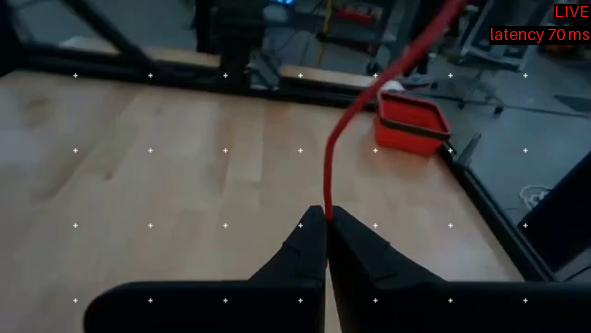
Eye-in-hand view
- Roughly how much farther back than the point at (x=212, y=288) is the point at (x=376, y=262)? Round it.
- 3 cm
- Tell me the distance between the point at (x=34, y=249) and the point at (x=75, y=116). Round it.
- 23 cm
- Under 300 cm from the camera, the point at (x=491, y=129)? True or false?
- true
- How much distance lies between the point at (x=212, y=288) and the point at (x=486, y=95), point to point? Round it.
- 345 cm
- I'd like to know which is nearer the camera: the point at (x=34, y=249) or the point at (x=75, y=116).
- the point at (x=34, y=249)
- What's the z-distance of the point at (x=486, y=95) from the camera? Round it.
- 287 cm
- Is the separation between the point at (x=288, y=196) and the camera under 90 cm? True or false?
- true
